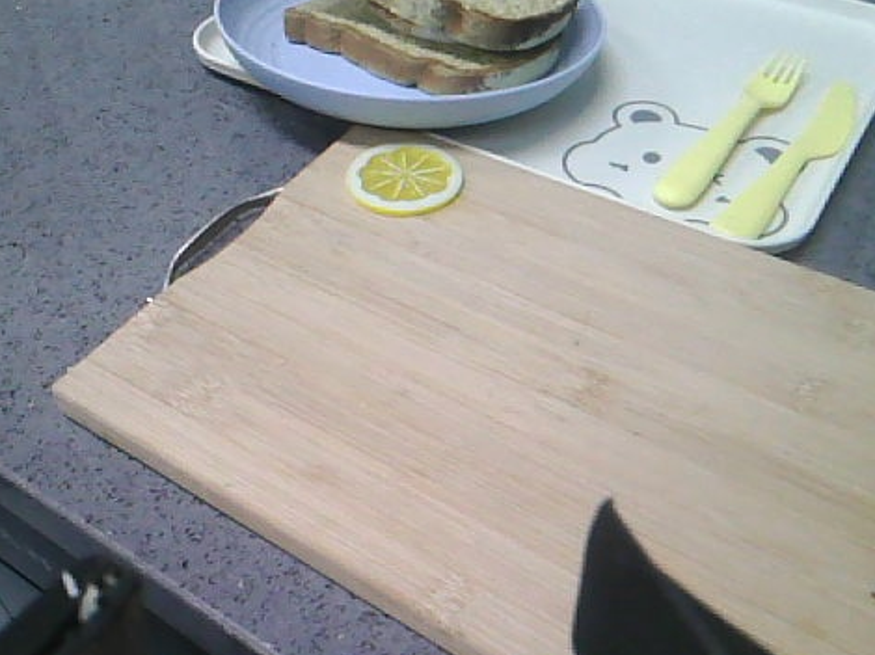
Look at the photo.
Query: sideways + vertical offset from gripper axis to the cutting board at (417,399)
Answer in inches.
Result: 1.1in to the right, 2.8in down
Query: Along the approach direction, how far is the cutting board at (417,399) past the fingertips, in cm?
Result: 24.3cm
